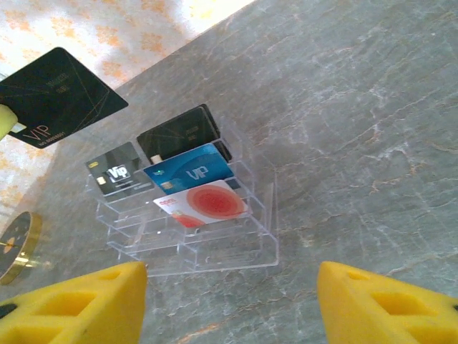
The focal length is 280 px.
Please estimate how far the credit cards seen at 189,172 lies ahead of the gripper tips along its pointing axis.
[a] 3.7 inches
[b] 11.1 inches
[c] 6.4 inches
c
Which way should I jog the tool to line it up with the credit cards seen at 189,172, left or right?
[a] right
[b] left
b
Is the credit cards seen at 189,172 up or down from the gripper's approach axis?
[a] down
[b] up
a
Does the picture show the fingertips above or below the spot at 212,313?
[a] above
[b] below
a
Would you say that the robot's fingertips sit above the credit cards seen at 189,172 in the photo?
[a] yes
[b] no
b
